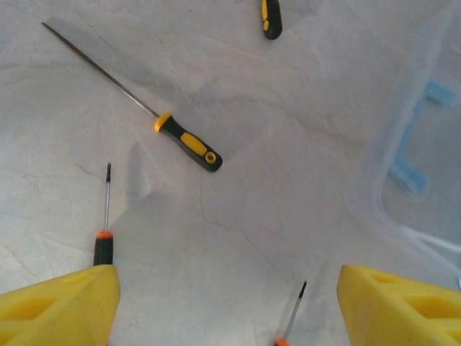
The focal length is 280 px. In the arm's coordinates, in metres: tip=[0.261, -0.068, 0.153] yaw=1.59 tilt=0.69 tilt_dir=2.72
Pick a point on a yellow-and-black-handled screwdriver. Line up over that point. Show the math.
Yellow-and-black-handled screwdriver: pixel (269, 11)
Going straight down, the gripper lands at: (170, 245)
Error right in the image ≈ 0.082 m
Error up in the image ≈ 0.206 m
Image right, in the arm's axes = (cos(yaw), sin(yaw)) = (cos(1.59), sin(1.59)) = (-0.019, 1.000)
Image up, in the arm's axes = (-sin(yaw), cos(yaw)) = (-1.000, -0.019)
Move = error right * image right + error up * image up = 0.082 * (-0.019, 1.000) + 0.206 * (-1.000, -0.019) = (-0.208, 0.078) m
Goal = tip + move = (0.261, -0.068) + (-0.208, 0.078) = (0.053, 0.010) m
Distance to move = sqrt((-0.208)^2 + 0.078^2) = 0.222 m
Lined up already (within 0.02 m)? 0.222 >= 0.02, so no
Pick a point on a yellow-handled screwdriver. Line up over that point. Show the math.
Yellow-handled screwdriver: pixel (192, 145)
Going straight down, the gripper lands at: (170, 245)
Error right in the image ≈ 0.013 m
Error up in the image ≈ 0.076 m
Image right, in the arm's axes = (cos(yaw), sin(yaw)) = (cos(1.59), sin(1.59)) = (-0.019, 1.000)
Image up, in the arm's axes = (-sin(yaw), cos(yaw)) = (-1.000, -0.019)
Move = error right * image right + error up * image up = 0.013 * (-0.019, 1.000) + 0.076 * (-1.000, -0.019) = (-0.076, 0.012) m
Goal = tip + move = (0.261, -0.068) + (-0.076, 0.012) = (0.185, -0.056) m
Distance to move = sqrt((-0.076)^2 + 0.012^2) = 0.077 m
Lined up already (within 0.02 m)? 0.077 >= 0.02, so no
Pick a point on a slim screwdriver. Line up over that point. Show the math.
Slim screwdriver: pixel (104, 238)
Going straight down, the gripper lands at: (170, 245)
Error right in the image ≈ -0.047 m
Error up in the image ≈ 0.008 m
Image right, in the arm's axes = (cos(yaw), sin(yaw)) = (cos(1.59), sin(1.59)) = (-0.019, 1.000)
Image up, in the arm's axes = (-sin(yaw), cos(yaw)) = (-1.000, -0.019)
Move = error right * image right + error up * image up = -0.047 * (-0.019, 1.000) + 0.008 * (-1.000, -0.019) = (-0.007, -0.047) m
Goal = tip + move = (0.261, -0.068) + (-0.007, -0.047) = (0.254, -0.115) m
Distance to move = sqrt((-0.007)^2 + (-0.047)^2) = 0.048 m
Lined up already (within 0.02 m)? 0.048 >= 0.02, so no
